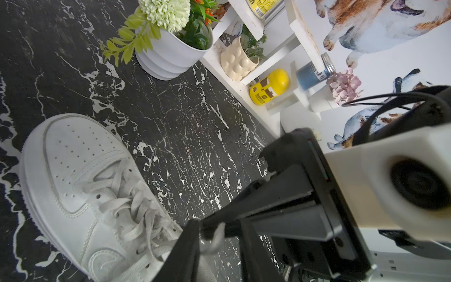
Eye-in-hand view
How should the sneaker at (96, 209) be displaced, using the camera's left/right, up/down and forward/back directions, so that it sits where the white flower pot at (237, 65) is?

Right by 0.168 m, up by 0.262 m and forward by 0.303 m.

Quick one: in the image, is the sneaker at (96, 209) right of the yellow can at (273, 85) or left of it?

Left.

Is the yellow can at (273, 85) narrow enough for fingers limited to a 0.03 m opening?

No.

